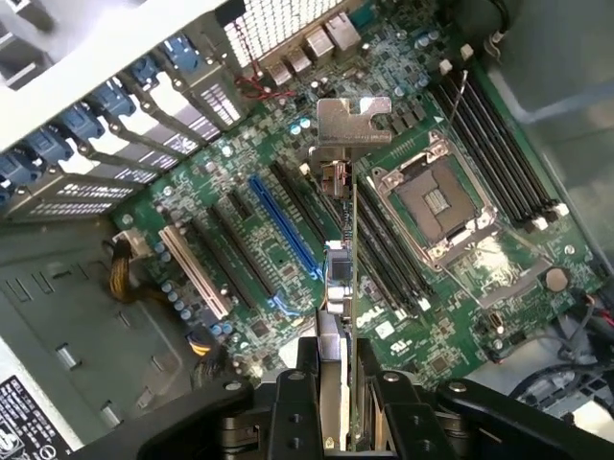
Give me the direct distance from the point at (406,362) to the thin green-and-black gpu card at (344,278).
around 20.8cm

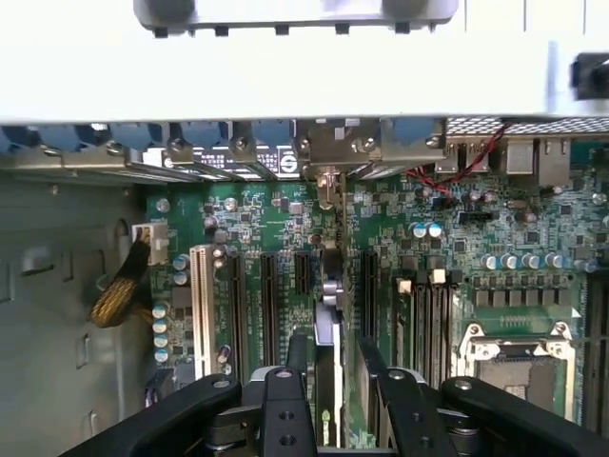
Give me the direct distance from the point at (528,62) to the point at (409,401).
around 8.0cm

